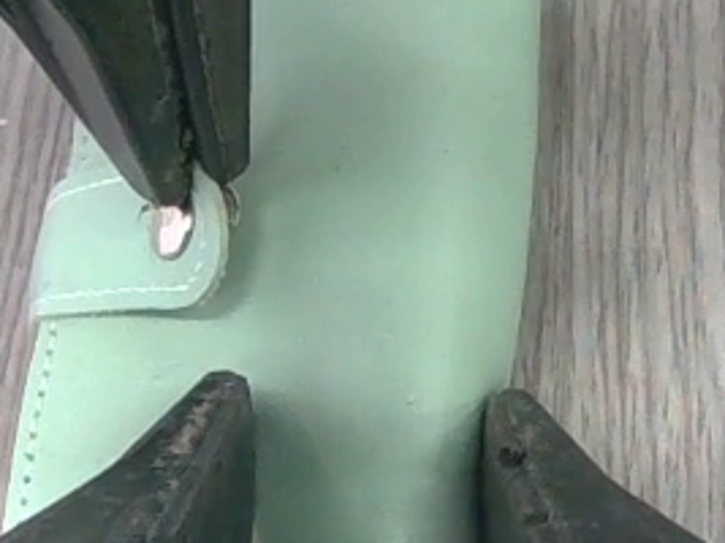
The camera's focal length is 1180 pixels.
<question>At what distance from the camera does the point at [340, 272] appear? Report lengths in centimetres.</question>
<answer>The range from the camera to the point at [340, 272] is 14.9 centimetres.</answer>
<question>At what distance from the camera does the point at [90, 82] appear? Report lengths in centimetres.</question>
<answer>The range from the camera to the point at [90, 82] is 12.6 centimetres.</answer>
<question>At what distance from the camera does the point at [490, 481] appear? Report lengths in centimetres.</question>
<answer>The range from the camera to the point at [490, 481] is 11.9 centimetres.</answer>
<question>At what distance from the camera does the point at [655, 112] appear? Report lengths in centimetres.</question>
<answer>The range from the camera to the point at [655, 112] is 17.2 centimetres.</answer>
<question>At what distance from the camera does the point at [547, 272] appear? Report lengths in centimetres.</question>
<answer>The range from the camera to the point at [547, 272] is 17.0 centimetres.</answer>
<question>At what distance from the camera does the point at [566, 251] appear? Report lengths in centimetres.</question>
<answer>The range from the camera to the point at [566, 251] is 17.0 centimetres.</answer>
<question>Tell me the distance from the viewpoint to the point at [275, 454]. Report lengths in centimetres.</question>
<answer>From where the picture was taken, the point at [275, 454] is about 14.4 centimetres away.</answer>
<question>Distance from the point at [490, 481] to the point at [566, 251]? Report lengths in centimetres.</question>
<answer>The distance from the point at [566, 251] to the point at [490, 481] is 5.8 centimetres.</answer>
